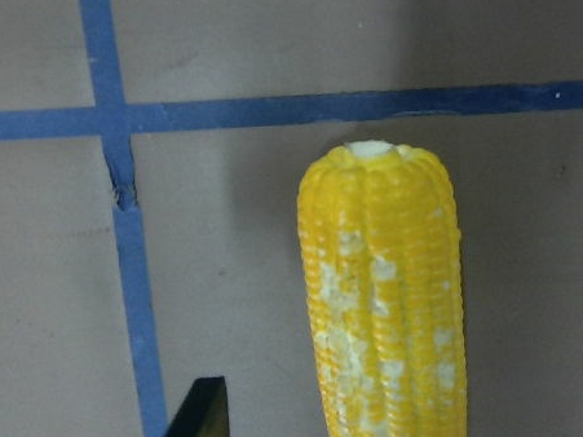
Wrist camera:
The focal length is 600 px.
Query: From the wrist cam's point of view, where is the yellow corn cob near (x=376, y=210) relative to the gripper's aim, horizontally and vertically?
A) 0.8 cm to the left, 4.6 cm down B) 0.8 cm to the left, 4.6 cm up
Result: B) 0.8 cm to the left, 4.6 cm up
Query: How much reach is still needed along the approach axis to get level with the yellow corn cob?
Result: 1.2 cm
